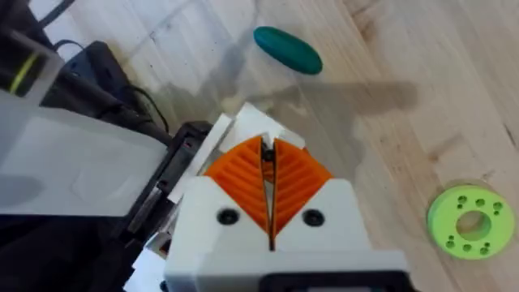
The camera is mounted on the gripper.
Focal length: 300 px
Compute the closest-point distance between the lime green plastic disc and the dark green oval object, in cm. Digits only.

20

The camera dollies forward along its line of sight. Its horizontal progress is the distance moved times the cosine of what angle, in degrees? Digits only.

77

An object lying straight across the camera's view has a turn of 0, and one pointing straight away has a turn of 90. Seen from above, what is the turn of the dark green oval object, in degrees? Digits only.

27

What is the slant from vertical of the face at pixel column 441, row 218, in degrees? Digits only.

87

